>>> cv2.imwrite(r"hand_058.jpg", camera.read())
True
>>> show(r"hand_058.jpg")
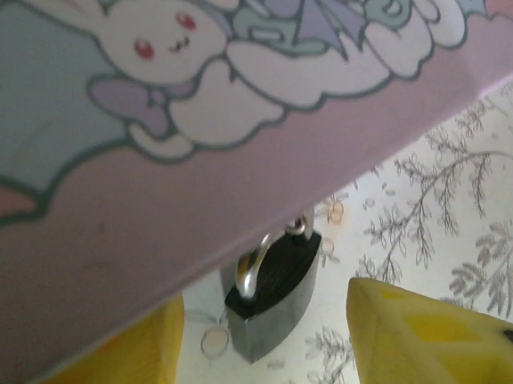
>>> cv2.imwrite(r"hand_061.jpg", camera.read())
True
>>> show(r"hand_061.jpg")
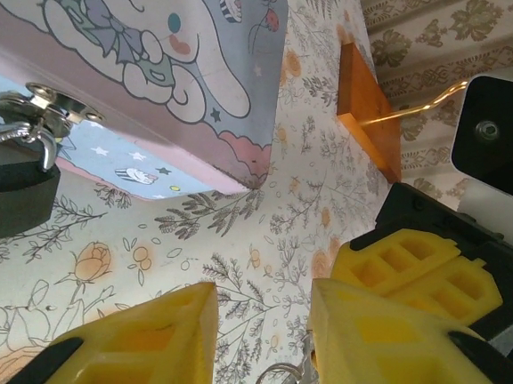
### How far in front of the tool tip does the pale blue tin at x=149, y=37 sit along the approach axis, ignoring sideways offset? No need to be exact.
About 2in.

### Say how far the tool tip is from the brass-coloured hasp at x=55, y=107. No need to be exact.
About 3in.

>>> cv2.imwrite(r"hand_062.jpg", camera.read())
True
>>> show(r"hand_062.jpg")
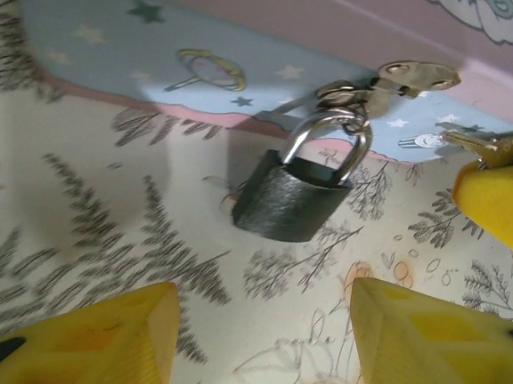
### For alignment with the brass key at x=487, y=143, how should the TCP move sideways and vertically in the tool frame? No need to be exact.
3in to the right, 1in up.

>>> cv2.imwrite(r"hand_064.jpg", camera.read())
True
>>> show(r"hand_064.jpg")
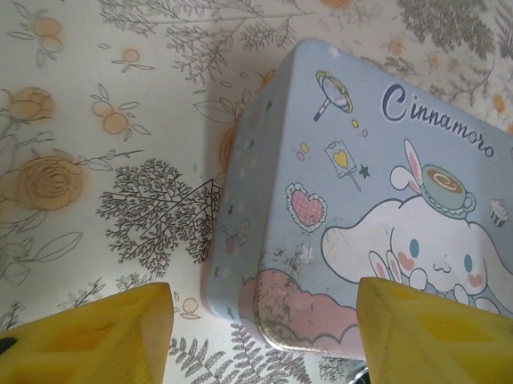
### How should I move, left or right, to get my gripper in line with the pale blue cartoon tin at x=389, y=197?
Right.

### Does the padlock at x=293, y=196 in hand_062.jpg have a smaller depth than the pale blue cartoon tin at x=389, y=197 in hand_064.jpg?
Yes.

